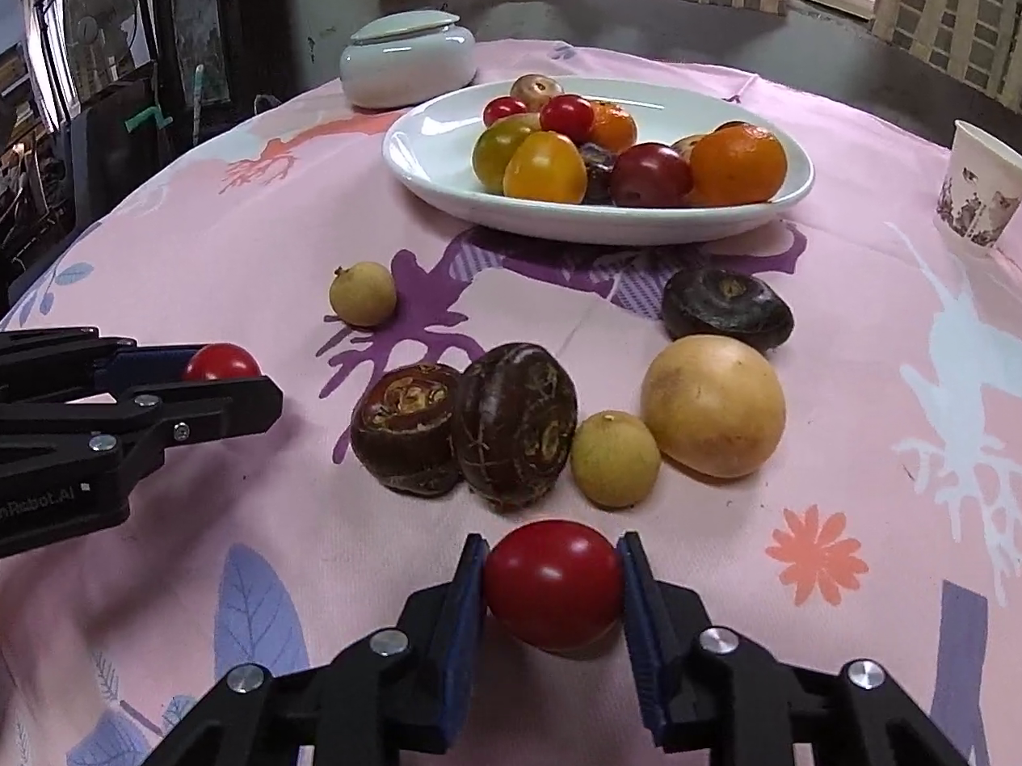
Prompt: width of the larger yellow fruit at (712, 396)?
A) 2.6 cm
B) 4.4 cm
Response: B

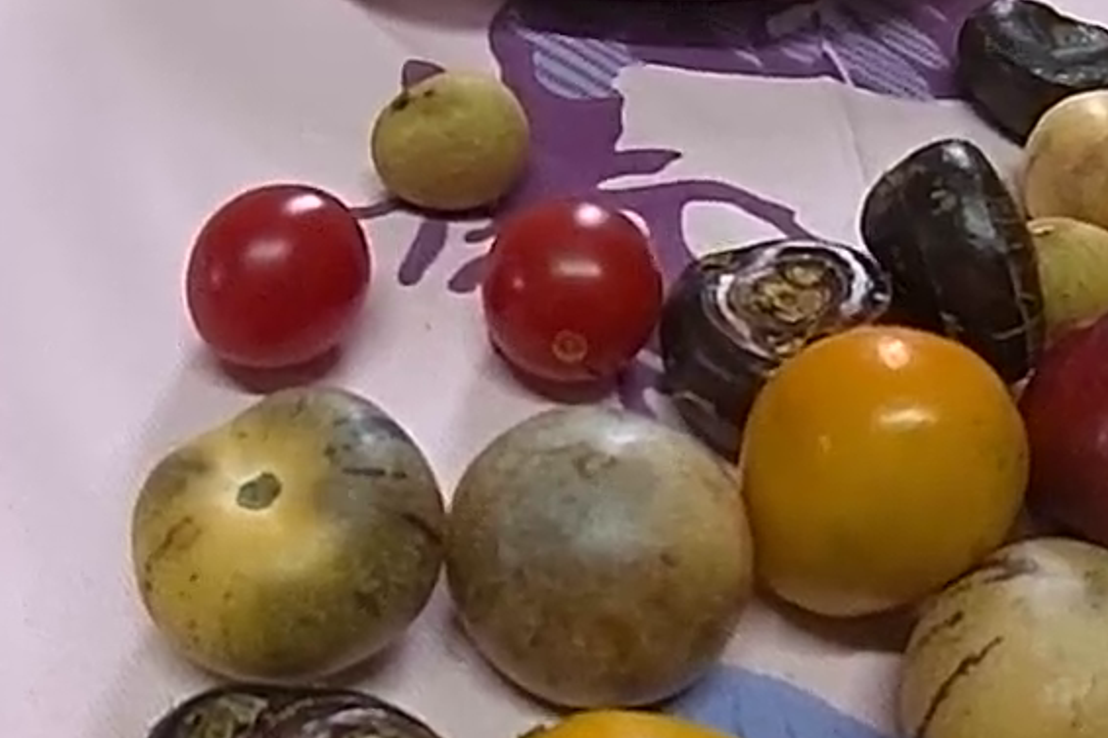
Prompt: width of the yellow tomato at (889, 445)?
A) 2.5 cm
B) 3.8 cm
Response: B

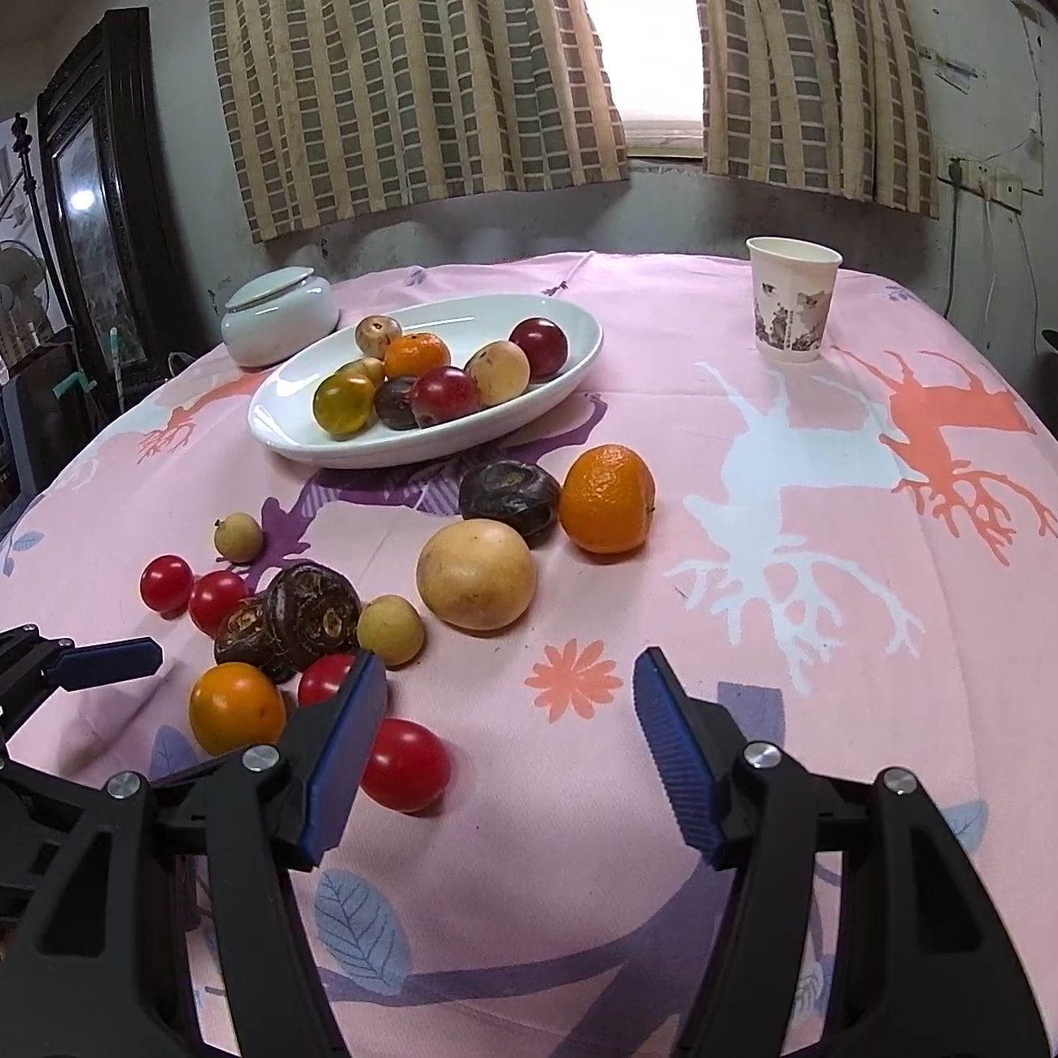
Prompt: width of the pale round fruit at (476, 574)?
A) 2.6 cm
B) 4.5 cm
Response: B

